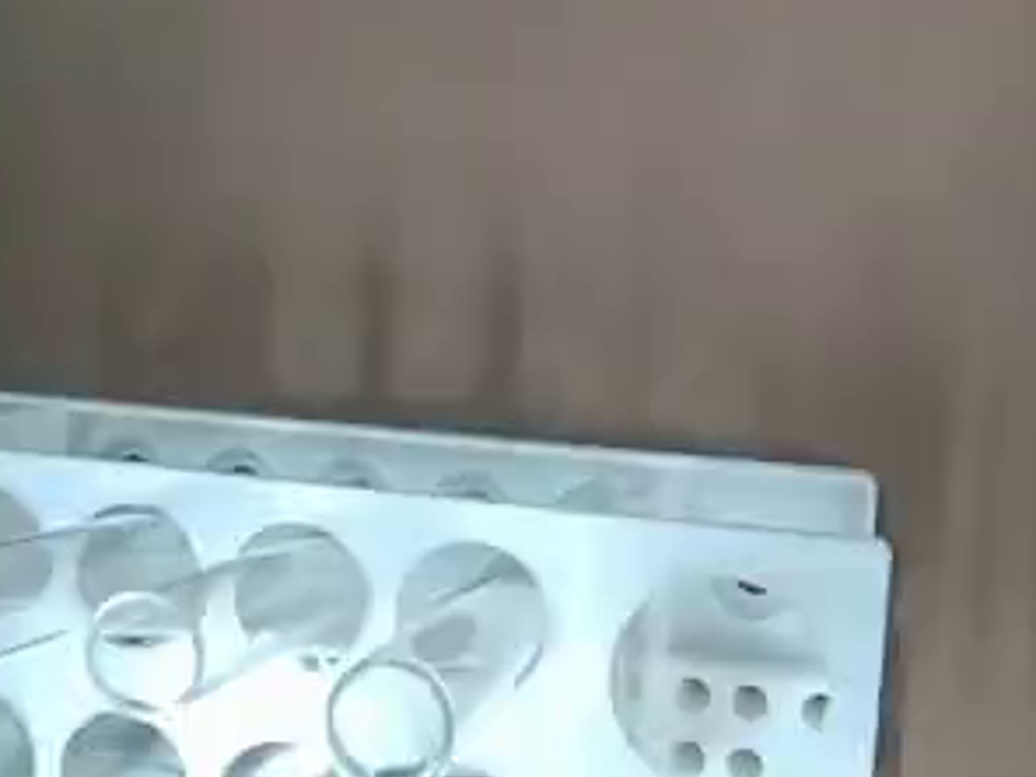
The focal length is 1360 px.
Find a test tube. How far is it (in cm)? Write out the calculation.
Location: (470, 617)
Endpoints: (390, 637), (486, 706)
Apparent size = sqrt((486 - 390)**2 + (706 - 637)**2) = 118 px
Physical size ~ 1.8 cm
Depth = focal length * physical size / apparent size = 1360 * 1.8 / 118 = 20.7 cm
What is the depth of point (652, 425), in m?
0.291
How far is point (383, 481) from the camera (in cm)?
29.1
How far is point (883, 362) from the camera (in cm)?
27.9
